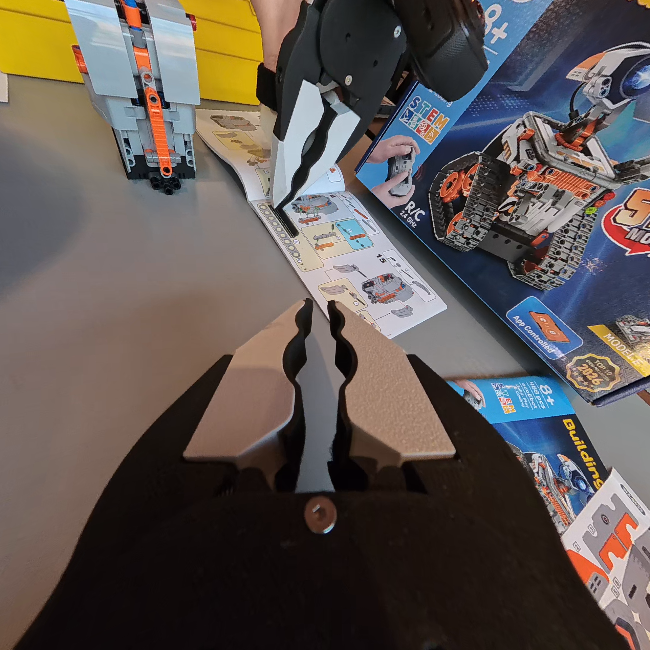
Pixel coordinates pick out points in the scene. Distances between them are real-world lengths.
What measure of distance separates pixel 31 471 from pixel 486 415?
0.27 m

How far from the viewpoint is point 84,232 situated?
0.658 ft

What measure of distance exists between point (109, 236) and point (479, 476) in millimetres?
264

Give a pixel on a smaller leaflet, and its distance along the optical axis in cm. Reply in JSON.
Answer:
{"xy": [534, 433], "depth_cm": 21.3}

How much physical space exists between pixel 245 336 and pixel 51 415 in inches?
4.18

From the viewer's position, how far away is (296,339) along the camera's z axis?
0.338ft

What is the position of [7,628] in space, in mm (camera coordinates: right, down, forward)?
(-118, 113, 101)

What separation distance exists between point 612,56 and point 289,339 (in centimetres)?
29.8

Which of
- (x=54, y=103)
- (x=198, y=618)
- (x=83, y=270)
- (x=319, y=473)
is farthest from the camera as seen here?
(x=54, y=103)

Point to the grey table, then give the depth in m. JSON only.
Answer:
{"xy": [105, 316], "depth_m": 0.173}

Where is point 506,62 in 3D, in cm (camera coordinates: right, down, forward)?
(14.8, -21.4, 22.2)

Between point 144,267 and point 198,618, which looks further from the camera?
point 144,267

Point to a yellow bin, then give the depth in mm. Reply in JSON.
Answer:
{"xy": [31, 42], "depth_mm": 258}

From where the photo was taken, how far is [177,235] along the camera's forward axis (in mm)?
223

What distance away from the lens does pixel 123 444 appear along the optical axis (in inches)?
5.55

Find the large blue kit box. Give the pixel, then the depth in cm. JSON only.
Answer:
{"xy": [527, 176], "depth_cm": 22.3}

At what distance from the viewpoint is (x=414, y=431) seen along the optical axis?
69mm

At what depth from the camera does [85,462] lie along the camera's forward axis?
0.436 ft

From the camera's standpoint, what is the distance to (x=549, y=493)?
0.625ft

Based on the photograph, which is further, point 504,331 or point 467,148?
point 504,331

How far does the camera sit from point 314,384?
0.618 ft
